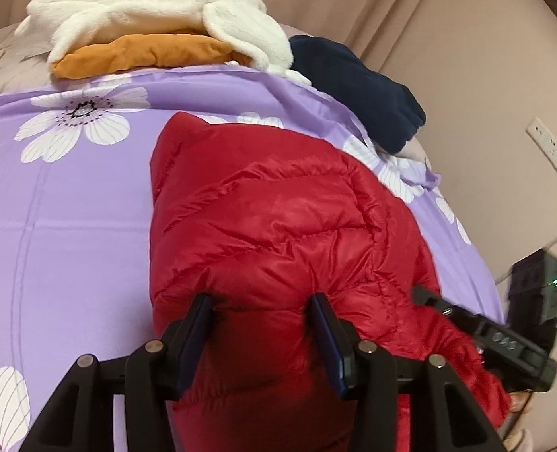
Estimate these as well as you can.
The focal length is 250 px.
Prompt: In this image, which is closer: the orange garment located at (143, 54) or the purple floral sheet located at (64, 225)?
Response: purple floral sheet

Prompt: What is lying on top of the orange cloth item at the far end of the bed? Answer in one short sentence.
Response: A fluffy white item is lying on top of it.

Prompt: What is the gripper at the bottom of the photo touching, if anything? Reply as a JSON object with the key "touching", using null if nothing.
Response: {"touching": "red puffer jacket"}

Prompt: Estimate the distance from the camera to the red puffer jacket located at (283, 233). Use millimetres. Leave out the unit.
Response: 112

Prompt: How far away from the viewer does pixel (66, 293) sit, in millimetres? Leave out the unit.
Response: 138

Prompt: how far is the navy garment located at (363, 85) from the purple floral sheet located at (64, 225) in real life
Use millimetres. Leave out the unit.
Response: 529

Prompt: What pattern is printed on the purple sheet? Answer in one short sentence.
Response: It has large white flowers printed on it.

